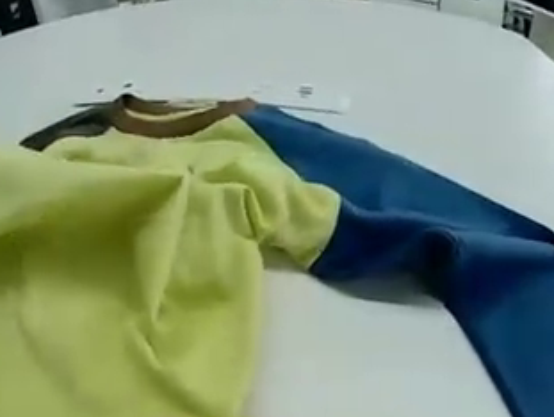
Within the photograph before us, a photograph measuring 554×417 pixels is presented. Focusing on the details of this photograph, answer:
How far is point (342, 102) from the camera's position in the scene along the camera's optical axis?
1.133ft

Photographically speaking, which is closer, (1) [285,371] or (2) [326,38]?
(1) [285,371]

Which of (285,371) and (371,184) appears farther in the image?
(371,184)

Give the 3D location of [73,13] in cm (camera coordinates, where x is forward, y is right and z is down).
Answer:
(222.3, -141.9, -150.8)

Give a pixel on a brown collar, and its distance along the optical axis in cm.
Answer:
(166,116), 31.3 cm

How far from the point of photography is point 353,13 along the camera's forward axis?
64.2 cm

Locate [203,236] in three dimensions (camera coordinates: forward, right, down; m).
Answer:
(0.163, -0.032, 0.012)

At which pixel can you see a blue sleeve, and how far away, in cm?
(487, 291), 18.2 cm

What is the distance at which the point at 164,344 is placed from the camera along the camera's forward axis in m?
0.14

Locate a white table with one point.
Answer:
(487, 59)

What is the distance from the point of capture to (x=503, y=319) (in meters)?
0.17

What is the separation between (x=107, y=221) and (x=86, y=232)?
1.3 centimetres

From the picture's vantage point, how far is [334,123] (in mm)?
316

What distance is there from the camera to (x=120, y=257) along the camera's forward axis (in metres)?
0.16

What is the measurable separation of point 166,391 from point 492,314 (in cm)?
16.8

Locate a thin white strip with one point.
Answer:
(316, 100)

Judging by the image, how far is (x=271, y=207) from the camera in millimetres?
194

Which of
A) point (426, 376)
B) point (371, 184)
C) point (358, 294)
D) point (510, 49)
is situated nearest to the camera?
point (426, 376)

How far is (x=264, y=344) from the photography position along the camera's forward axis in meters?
0.17

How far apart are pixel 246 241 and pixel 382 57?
385 mm

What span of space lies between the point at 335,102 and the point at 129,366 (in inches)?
11.52
